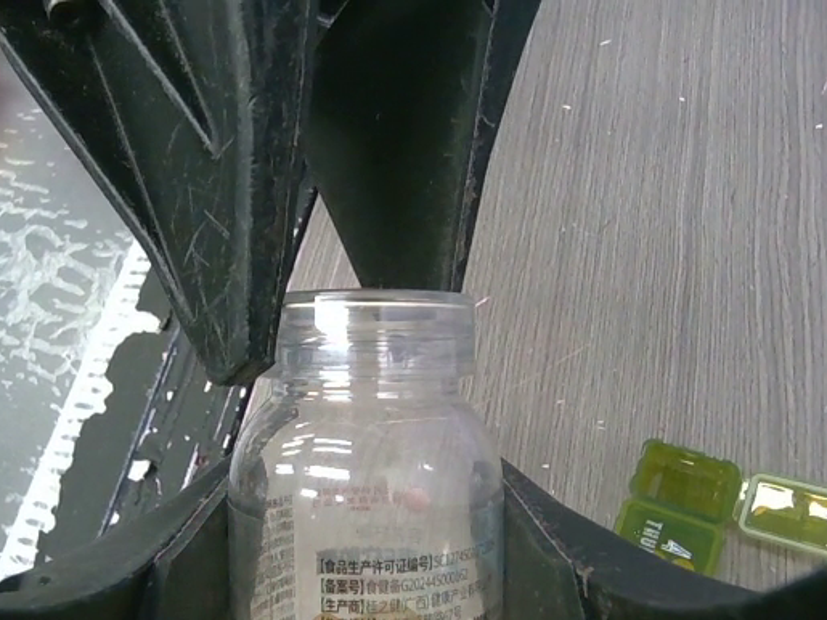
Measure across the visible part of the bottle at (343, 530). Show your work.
Actual size: about 4.6 cm
Endpoints: (230, 530), (501, 530)
Apparent size = 501 - 230 = 271 px
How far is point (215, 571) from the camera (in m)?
0.109
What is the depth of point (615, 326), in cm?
32.7
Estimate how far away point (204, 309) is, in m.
0.104
